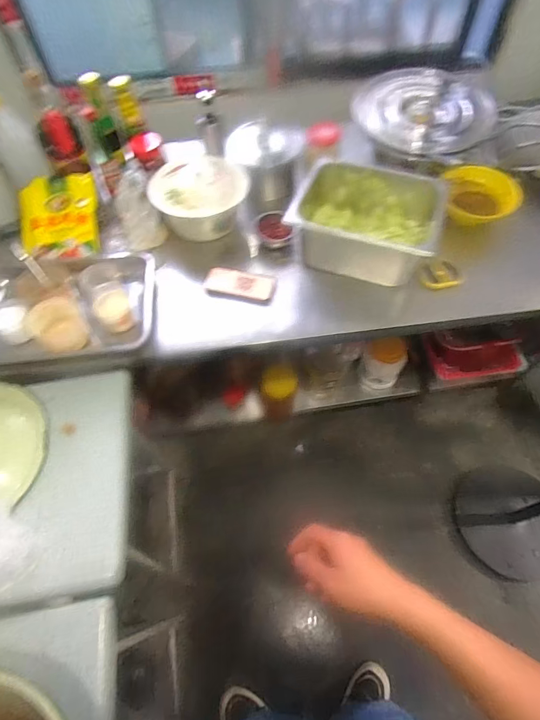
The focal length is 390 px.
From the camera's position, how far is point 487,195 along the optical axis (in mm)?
1005

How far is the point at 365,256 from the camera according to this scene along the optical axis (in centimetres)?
88.7

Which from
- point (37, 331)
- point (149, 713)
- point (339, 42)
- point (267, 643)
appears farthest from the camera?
point (339, 42)

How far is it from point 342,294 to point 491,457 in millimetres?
896

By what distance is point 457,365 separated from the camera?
135.7 centimetres

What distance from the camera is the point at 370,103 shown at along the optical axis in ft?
3.322

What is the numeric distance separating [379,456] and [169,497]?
2.387ft

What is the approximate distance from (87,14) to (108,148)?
0.498 metres

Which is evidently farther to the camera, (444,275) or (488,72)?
(488,72)

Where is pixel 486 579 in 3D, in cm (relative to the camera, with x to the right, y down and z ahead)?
(65.1, 65.9, 118.6)

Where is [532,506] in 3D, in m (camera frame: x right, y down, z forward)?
(0.844, 0.472, 1.270)

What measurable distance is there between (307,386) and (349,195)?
65.1 cm

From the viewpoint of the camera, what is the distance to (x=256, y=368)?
4.309ft

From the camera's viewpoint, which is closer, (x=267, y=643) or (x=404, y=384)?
(x=267, y=643)

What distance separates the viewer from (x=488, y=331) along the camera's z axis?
129.5 cm

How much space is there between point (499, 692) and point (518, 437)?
131.3 cm

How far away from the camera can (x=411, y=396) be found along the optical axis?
142.7cm

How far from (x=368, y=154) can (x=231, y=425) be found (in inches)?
36.73

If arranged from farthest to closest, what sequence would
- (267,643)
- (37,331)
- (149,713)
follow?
1. (267,643)
2. (149,713)
3. (37,331)

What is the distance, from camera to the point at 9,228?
1.004 metres

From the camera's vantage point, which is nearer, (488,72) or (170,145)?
(170,145)

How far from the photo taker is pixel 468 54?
1272mm

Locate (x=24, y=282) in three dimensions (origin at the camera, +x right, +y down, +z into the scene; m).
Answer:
(-0.539, -0.171, 0.867)
